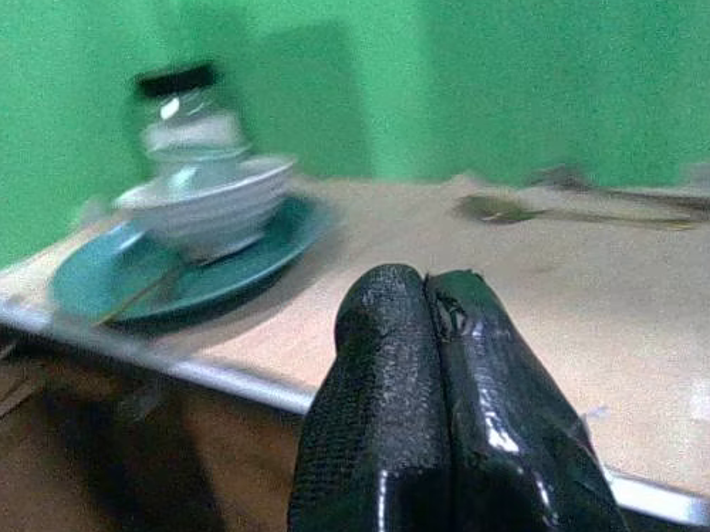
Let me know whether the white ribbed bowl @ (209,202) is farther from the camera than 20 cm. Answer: yep
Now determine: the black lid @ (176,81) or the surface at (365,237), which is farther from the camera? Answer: the black lid @ (176,81)
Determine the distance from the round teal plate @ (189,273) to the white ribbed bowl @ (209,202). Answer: roughly 7.7 cm
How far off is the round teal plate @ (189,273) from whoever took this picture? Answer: roughly 49.5 cm
